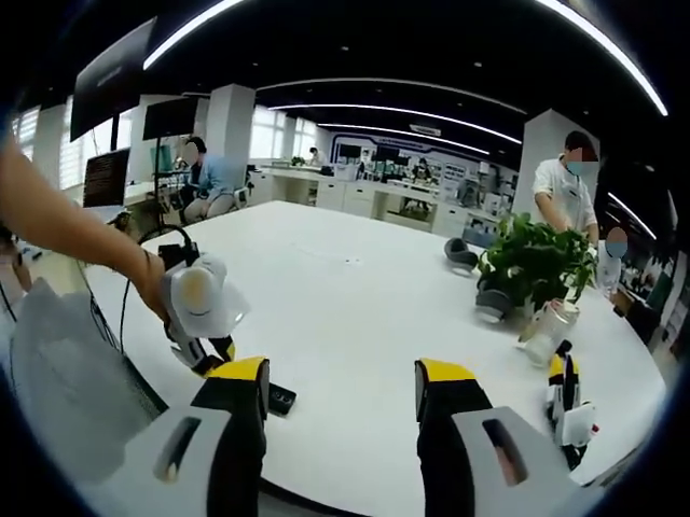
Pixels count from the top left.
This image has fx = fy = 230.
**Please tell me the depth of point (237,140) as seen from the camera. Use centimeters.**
322

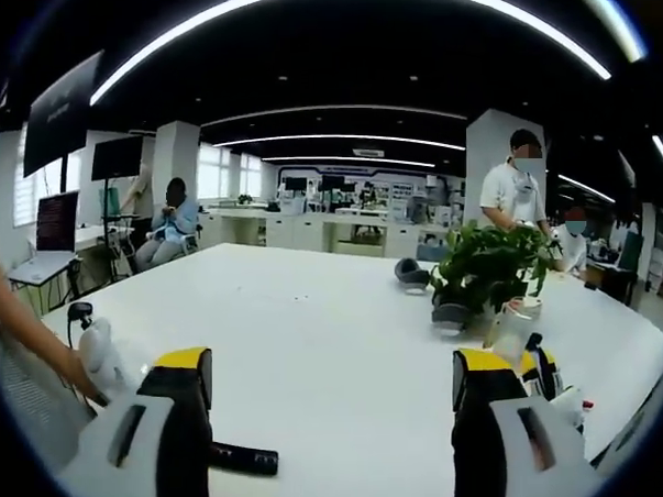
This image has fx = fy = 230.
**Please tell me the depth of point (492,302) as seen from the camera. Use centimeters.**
46

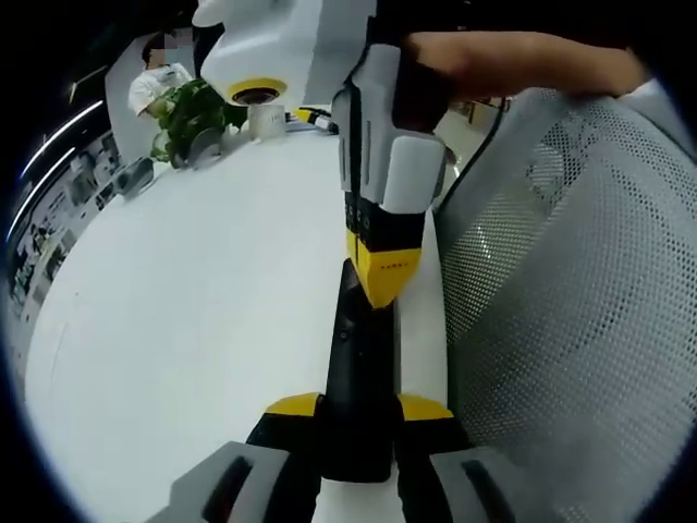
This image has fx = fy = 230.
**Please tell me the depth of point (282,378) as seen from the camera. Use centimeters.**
13

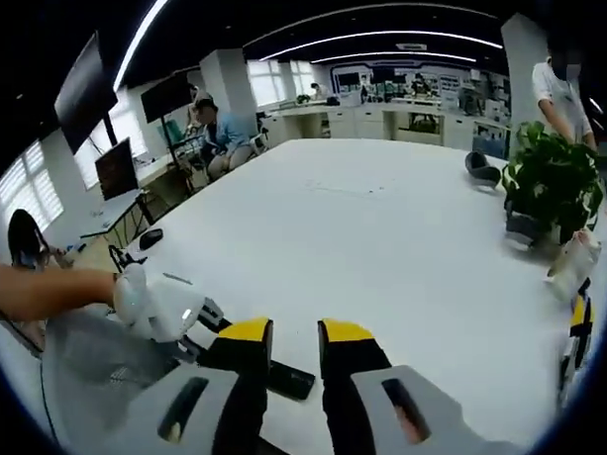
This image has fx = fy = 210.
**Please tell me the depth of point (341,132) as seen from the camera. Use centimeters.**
255

